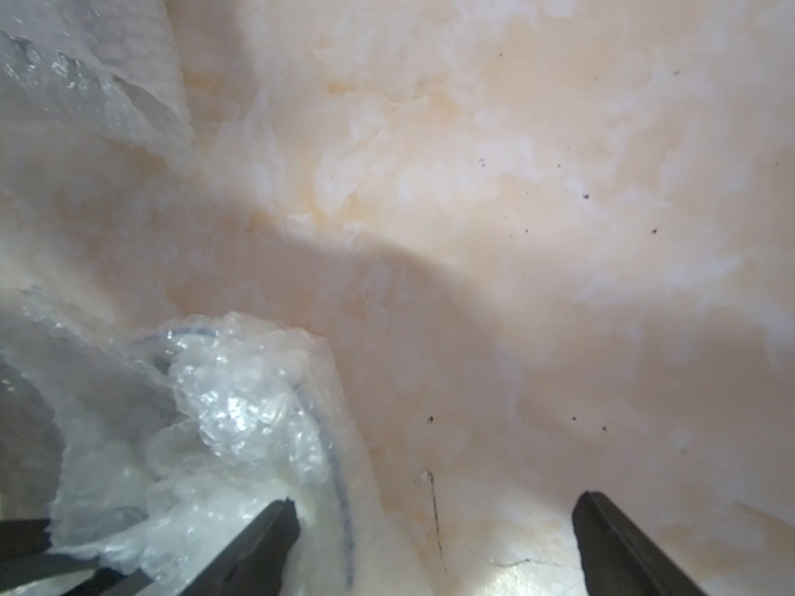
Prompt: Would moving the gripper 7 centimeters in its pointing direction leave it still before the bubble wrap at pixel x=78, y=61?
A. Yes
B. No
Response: A

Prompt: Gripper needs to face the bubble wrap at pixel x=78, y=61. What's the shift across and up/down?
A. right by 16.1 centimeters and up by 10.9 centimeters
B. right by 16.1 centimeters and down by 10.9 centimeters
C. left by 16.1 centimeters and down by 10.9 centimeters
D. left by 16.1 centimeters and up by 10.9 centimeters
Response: D

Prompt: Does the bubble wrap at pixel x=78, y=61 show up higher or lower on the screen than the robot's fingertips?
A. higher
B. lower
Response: A

